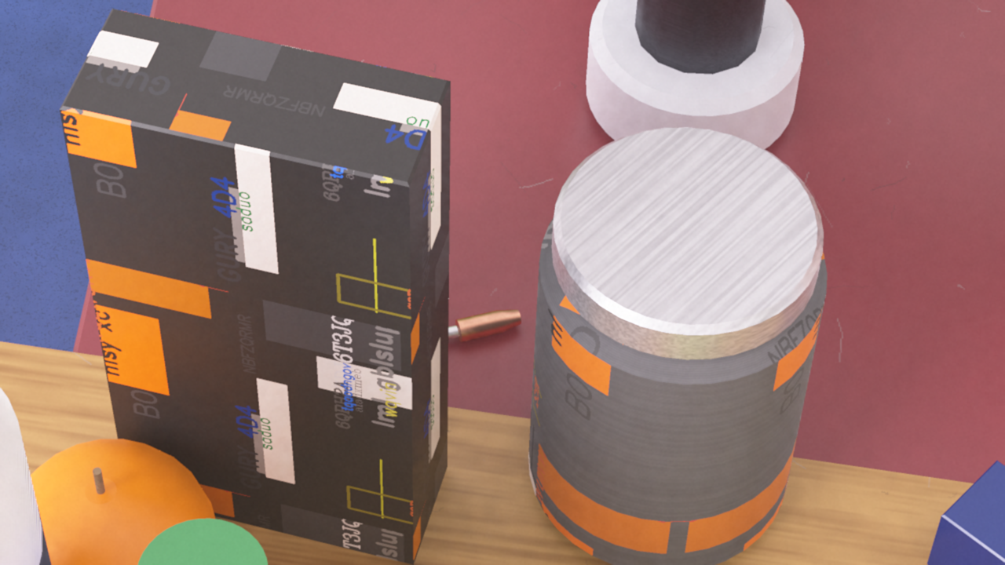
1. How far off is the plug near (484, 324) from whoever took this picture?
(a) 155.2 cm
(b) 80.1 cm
b
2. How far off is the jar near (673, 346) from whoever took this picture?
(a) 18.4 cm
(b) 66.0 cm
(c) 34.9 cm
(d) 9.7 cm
b
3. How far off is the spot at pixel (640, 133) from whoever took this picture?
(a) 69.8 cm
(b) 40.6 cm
a
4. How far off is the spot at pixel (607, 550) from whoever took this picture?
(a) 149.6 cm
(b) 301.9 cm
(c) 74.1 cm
c
